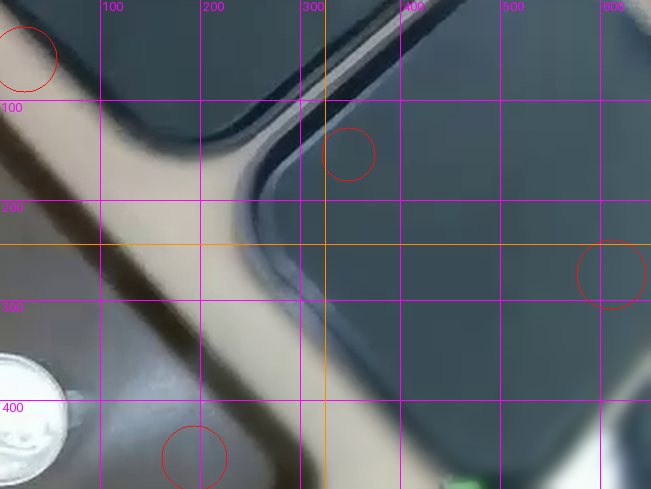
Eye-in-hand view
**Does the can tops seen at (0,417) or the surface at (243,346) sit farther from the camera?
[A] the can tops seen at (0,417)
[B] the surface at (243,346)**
B

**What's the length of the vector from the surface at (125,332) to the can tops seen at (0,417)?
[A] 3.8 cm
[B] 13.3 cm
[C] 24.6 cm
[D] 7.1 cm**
B

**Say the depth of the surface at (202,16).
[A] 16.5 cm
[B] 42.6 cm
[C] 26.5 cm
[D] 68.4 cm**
B

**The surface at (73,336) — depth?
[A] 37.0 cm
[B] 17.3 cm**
A

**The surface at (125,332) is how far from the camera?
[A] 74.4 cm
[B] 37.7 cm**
B

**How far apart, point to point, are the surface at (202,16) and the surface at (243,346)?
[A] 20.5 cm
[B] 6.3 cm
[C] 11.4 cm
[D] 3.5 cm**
A

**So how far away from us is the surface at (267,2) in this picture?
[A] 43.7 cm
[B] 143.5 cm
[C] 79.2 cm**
A

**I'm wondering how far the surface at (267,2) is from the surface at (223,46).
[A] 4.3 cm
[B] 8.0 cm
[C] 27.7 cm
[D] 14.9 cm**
A

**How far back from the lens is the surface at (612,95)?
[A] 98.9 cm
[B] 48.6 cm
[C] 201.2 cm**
B

